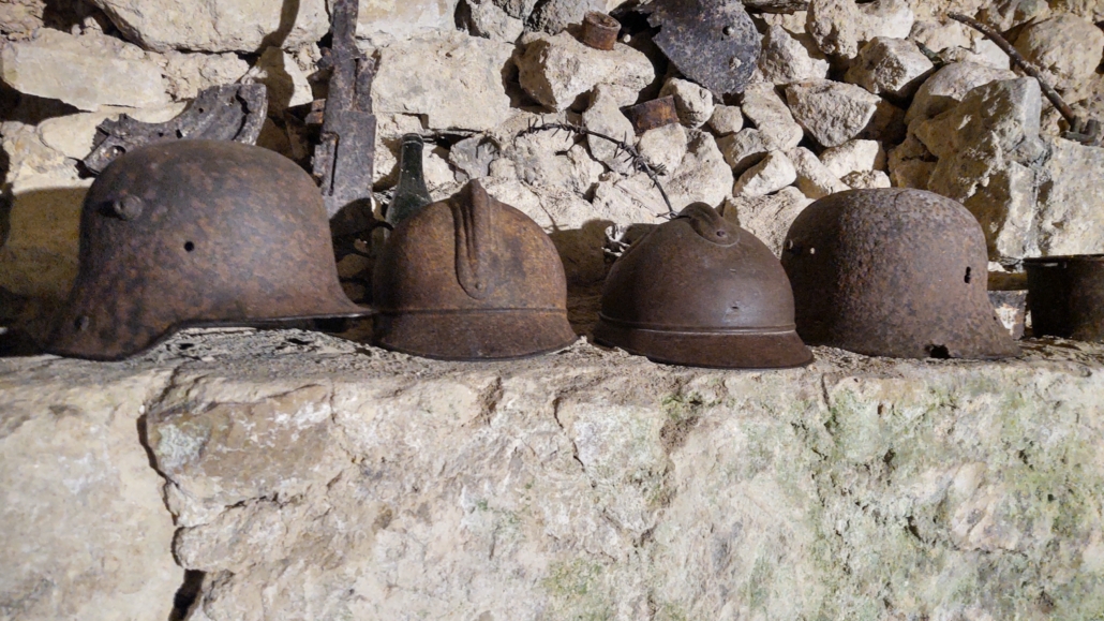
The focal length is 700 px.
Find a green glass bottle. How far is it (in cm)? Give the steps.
Position in the image: (408, 182)
Edge pixels: (397, 224), (415, 134)
Apparent size = √((415 - 397)² + (224 - 134)²) = 92 px
Real size ≈ 11.3 cm
Depth = focal length × real size / apparent size = 700 × 11.3 / 92 = 86.0 cm
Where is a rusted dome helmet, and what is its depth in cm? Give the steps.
Position in the image: (195, 249)
Edge pixels: (74, 284), (324, 213)
Apparent size = √((324 - 74)² + (284 - 213)²) = 260 px
Real size ≈ 22.4 cm
Depth = focal length × real size / apparent size = 700 × 22.4 / 260 = 60.3 cm
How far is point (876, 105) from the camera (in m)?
1.08
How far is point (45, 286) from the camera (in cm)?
75.9
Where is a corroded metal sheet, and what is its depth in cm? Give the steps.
Position in the image: (191, 123)
Edge pixels: (85, 157), (266, 102)
Apparent size = √((266 - 85)² + (157 - 102)²) = 189 px
Real size ≈ 21.0 cm
Depth = focal length × real size / apparent size = 700 × 21.0 / 189 = 77.8 cm
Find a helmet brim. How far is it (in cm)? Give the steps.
Position in the image: (148, 336)
Edge pixels: (42, 345), (370, 309)
Apparent size = √((370 - 42)² + (345 - 309)²) = 330 px
Real size ≈ 27.1 cm
Depth = focal length × real size / apparent size = 700 × 27.1 / 330 = 57.5 cm
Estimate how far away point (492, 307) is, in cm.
65.5
